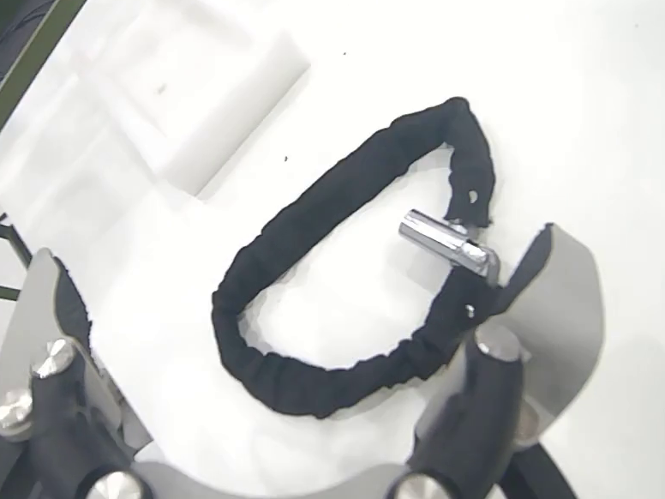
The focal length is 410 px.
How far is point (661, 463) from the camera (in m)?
0.179
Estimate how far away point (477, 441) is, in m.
0.068
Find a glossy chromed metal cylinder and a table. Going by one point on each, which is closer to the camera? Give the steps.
Glossy chromed metal cylinder: at (444, 240), depth ≈ 22.2 cm
Table: at (498, 11), depth ≈ 28.7 cm
Compare the depths: 22.2 < 28.7
Closer: glossy chromed metal cylinder
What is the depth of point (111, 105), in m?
0.423
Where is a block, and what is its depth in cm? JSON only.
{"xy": [233, 87], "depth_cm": 32.7}
